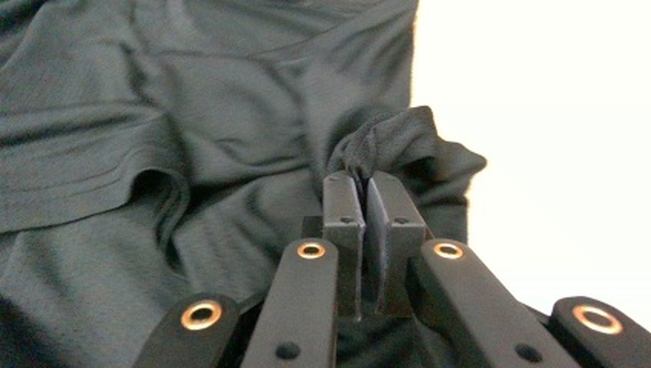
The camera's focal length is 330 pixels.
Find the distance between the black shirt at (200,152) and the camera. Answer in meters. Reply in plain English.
Relative to the camera, the black shirt at (200,152) sits at a depth of 0.127m.
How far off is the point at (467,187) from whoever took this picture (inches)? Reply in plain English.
Relative to the camera, the point at (467,187) sits at a depth of 5.0in.
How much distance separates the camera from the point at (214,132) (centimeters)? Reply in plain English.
In camera coordinates, the point at (214,132) has a depth of 15.1cm.
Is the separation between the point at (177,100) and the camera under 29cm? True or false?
True.
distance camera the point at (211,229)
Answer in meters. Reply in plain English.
In camera coordinates, the point at (211,229) has a depth of 0.103m.
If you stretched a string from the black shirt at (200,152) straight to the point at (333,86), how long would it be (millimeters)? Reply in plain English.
From the black shirt at (200,152) to the point at (333,86) it is 73mm.
